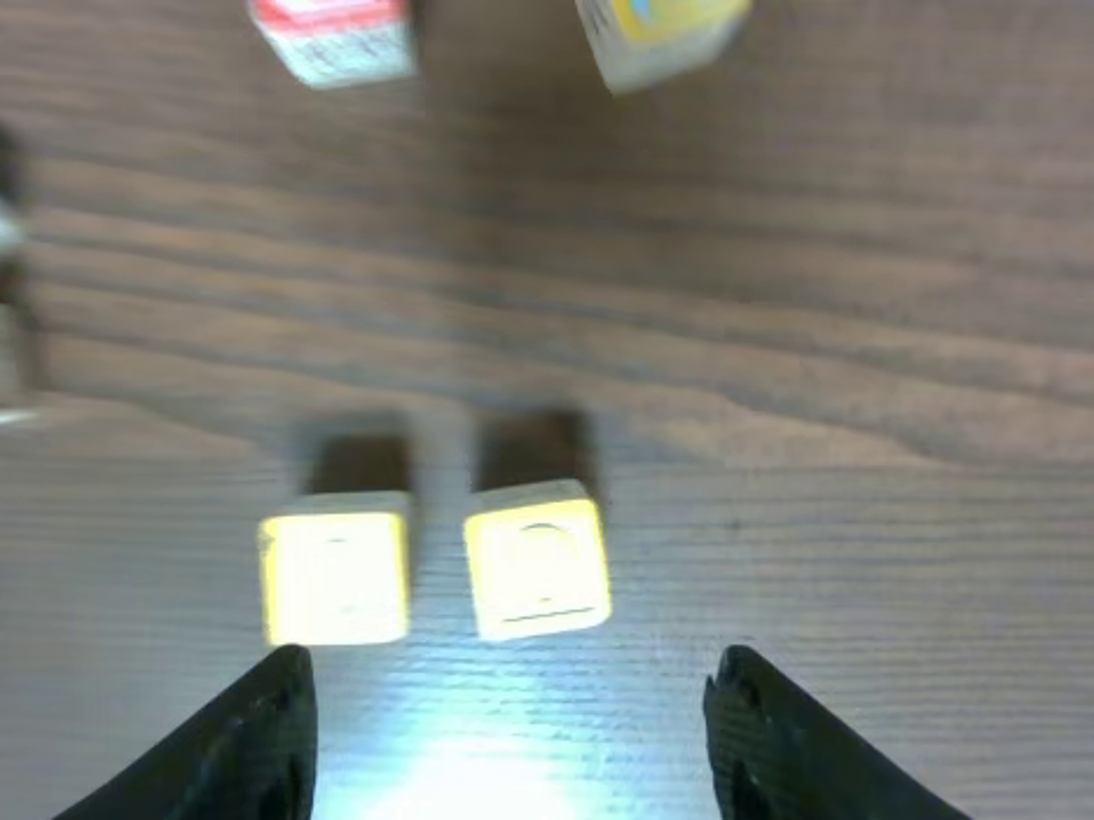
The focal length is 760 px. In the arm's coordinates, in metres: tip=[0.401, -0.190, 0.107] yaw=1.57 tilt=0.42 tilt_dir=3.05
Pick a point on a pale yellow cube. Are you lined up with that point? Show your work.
Pale yellow cube: at (534, 538)
Where the gripper would land: (487, 556)
Gap right in the image ≈ 0.011 m
Gap up in the image ≈ 0.004 m
Image right, in the arm's axes = (cos(yaw), sin(yaw)) = (cos(1.57), sin(1.57)) = (0.001, 1.000)
Image up, in the arm's axes = (-sin(yaw), cos(yaw)) = (-1.000, 0.001)
Move = gap right × image right + gap up × image up = 0.011 × (0.001, 1.000) + 0.004 × (-1.000, 0.001) = (-0.004, 0.011) m
Goal = tip + move = (0.401, -0.190) + (-0.004, 0.011) = (0.397, -0.179) m
Length of the move = √((-0.004)² + 0.011²) = 0.012 m
Lined up (within 0.02 m)? 0.012 < 0.02, so yes
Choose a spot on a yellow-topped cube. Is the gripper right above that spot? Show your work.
Yellow-topped cube: at (337, 540)
Where the gripper would land: (487, 556)
Gap right in the image ≈ -0.034 m
Gap up in the image ≈ 0.004 m
Image right, in the arm's axes = (cos(yaw), sin(yaw)) = (cos(1.57), sin(1.57)) = (0.001, 1.000)
Image up, in the arm's axes = (-sin(yaw), cos(yaw)) = (-1.000, 0.001)
Move = gap right × image right + gap up × image up = -0.034 × (0.001, 1.000) + 0.004 × (-1.000, 0.001) = (-0.004, -0.034) m
Goal = tip + move = (0.401, -0.190) + (-0.004, -0.034) = (0.397, -0.224) m
Length of the move = √((-0.004)² + (-0.034)²) = 0.034 m
Lined up (within 0.02 m)? 0.034 ≥ 0.02, so no
